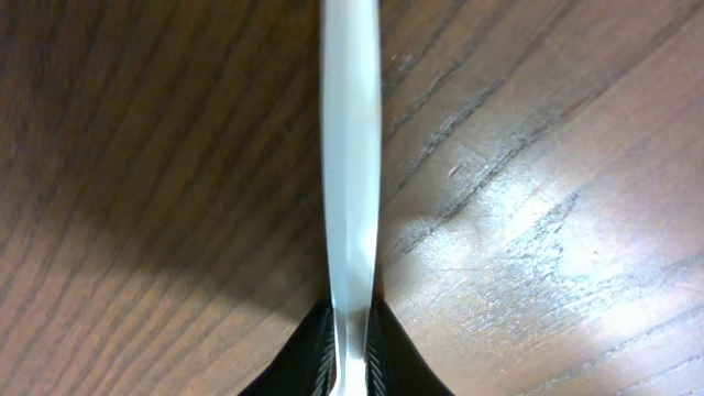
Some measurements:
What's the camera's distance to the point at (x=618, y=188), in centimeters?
About 7.7 centimeters
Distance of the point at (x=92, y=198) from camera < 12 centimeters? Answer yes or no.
Yes
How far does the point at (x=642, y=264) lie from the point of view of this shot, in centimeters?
About 8.7 centimeters
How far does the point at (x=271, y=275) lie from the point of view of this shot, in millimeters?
About 90 millimeters
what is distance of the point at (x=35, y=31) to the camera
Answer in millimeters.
About 63 millimeters
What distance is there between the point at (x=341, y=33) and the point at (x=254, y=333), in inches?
About 3.2 inches
